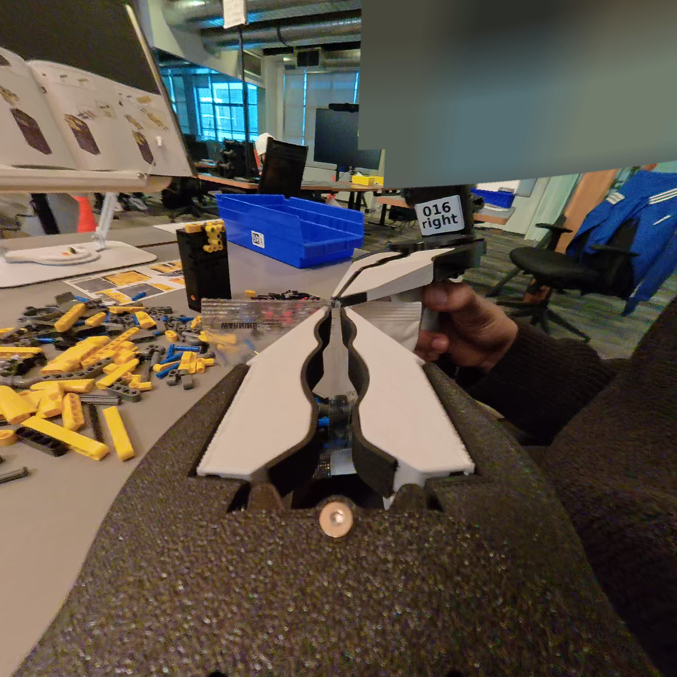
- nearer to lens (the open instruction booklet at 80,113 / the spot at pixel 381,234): the open instruction booklet at 80,113
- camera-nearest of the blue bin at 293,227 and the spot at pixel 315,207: the blue bin at 293,227
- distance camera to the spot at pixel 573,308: 262 centimeters
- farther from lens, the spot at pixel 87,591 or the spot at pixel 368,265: the spot at pixel 368,265
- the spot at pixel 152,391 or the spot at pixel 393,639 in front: the spot at pixel 393,639
